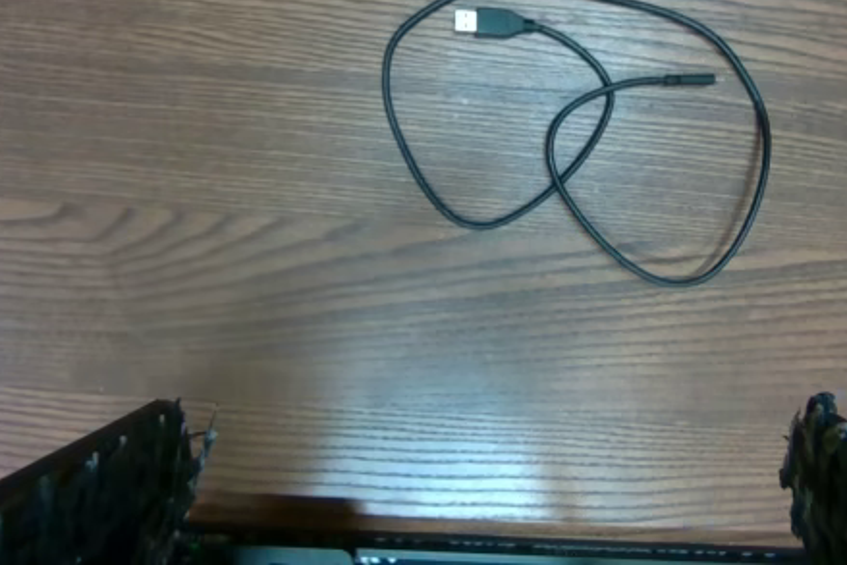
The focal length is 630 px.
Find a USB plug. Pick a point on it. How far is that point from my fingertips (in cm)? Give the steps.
Where the fingertips would meet: pixel (493, 441), depth ≈ 9.5 cm
USB plug: pixel (500, 24), depth ≈ 37.3 cm
Forward = object depth − fingertip depth = 37.3 − 9.5 = 27.8 cm
Right of the fingertips ≈ 0.1 cm
Down from the fingertips ≈ -15.0 cm
Distance = √(forward² + right² + down²) = √(27.8² + 0.1² + (-15.0)²) = 31.6 cm
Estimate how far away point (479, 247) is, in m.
0.396
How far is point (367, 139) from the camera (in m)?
0.386
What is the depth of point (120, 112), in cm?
37.8
